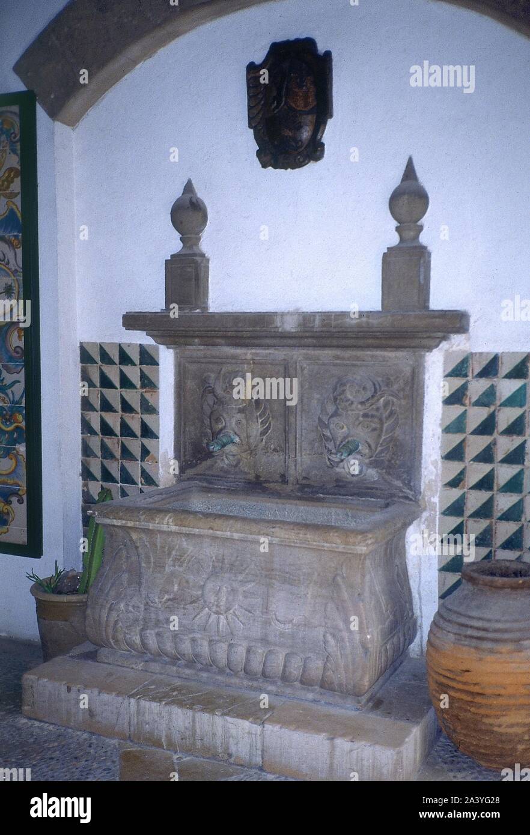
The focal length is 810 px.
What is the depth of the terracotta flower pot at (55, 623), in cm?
350.0
